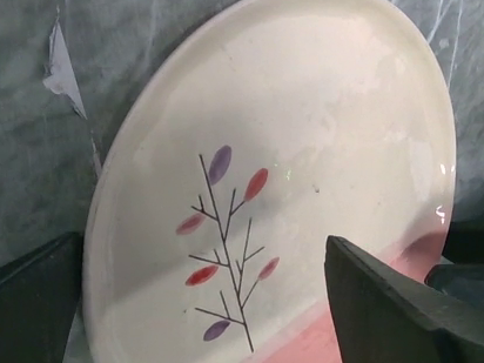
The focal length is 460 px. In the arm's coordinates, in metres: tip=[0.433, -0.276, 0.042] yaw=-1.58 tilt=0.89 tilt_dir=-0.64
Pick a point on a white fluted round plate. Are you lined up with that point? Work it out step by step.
White fluted round plate: at (293, 127)
Where the gripper would land if it went straight down: (173, 229)
Offset right in the image ≈ 0.053 m
Offset up in the image ≈ 0.034 m
Image right, in the arm's axes = (cos(yaw), sin(yaw)) = (cos(-1.58), sin(-1.58)) = (-0.009, -1.000)
Image up, in the arm's axes = (-sin(yaw), cos(yaw)) = (1.000, -0.009)
Move = offset right × image right + offset up × image up = 0.053 × (-0.009, -1.000) + 0.034 × (1.000, -0.009) = (0.034, -0.053) m
Goal = tip + move = (0.433, -0.276) + (0.034, -0.053) = (0.467, -0.329) m
Length of the move = √(0.034² + (-0.053)²) = 0.063 m
Lined up (within 0.02 m)? 0.063 ≥ 0.02, so no
